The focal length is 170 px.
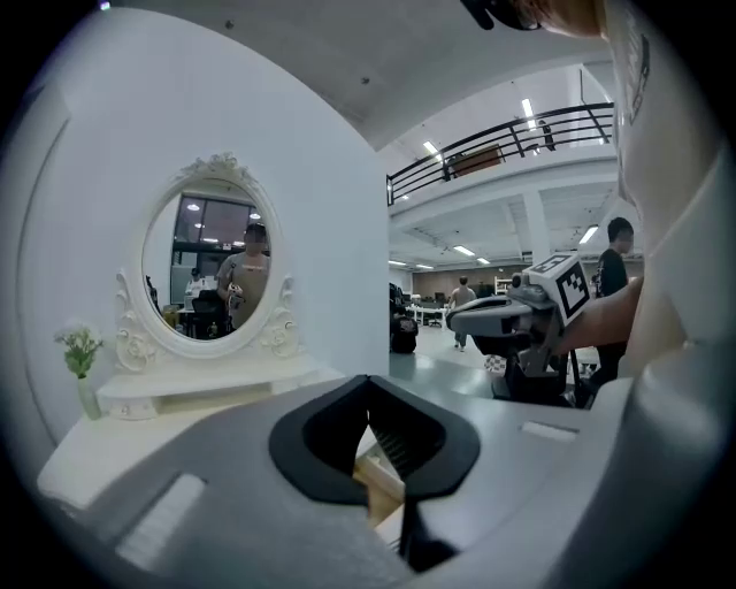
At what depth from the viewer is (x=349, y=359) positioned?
0.906 m

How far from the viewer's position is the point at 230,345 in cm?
50.8

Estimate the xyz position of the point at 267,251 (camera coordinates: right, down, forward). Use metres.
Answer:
(-0.407, -0.165, 0.631)

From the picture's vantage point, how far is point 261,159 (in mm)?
591

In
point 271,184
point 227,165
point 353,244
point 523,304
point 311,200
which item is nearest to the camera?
point 523,304

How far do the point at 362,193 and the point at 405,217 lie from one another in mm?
2829

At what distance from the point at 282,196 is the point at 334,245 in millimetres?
341

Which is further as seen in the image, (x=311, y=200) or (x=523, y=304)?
(x=311, y=200)

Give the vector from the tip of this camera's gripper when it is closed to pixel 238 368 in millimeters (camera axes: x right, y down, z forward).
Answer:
(-466, 217, 389)

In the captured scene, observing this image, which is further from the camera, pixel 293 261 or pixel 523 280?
pixel 293 261

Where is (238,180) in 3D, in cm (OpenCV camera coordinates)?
(-50.4, -43.6, 50.9)

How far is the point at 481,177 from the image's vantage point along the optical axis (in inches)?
84.46

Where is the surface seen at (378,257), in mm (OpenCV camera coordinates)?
(66, -223, 1082)

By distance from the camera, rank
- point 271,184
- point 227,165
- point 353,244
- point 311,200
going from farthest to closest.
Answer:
point 353,244 → point 311,200 → point 271,184 → point 227,165

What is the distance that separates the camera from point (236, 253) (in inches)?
22.43

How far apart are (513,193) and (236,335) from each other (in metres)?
3.356

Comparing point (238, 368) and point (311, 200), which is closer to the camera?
point (238, 368)

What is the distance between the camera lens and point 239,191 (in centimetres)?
53.8

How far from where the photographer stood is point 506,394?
62.6cm

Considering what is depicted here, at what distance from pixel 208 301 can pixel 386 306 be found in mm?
941

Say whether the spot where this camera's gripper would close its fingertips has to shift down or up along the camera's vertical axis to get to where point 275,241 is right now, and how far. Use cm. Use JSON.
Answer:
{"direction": "up", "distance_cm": 26.0}

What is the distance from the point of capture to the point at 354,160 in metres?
0.953

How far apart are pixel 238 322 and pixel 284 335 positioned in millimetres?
184

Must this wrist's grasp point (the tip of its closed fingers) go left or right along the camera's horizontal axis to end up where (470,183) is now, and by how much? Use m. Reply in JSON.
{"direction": "right", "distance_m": 1.647}

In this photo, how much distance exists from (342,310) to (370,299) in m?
0.211

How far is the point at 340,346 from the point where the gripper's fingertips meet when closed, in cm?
81.5

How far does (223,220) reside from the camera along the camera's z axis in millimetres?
528
